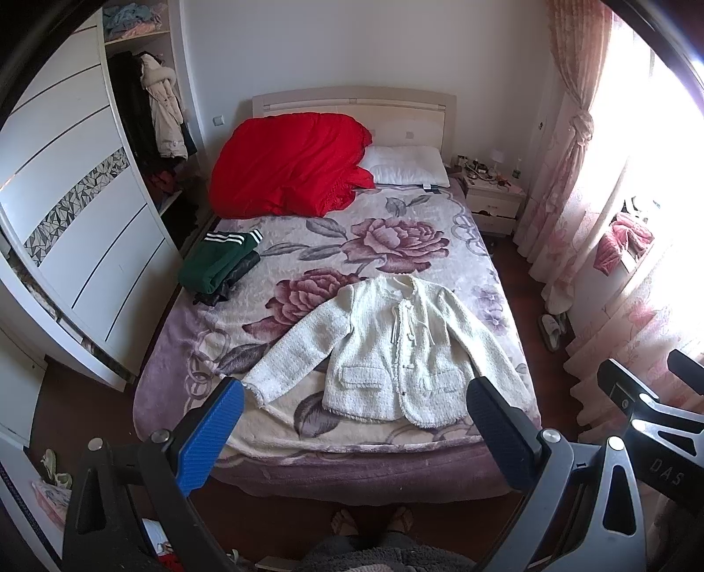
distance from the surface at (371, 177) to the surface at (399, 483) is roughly 154 centimetres
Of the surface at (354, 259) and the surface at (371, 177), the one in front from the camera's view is the surface at (354, 259).
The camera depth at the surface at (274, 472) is 64 centimetres.
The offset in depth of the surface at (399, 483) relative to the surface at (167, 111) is -54 centimetres.
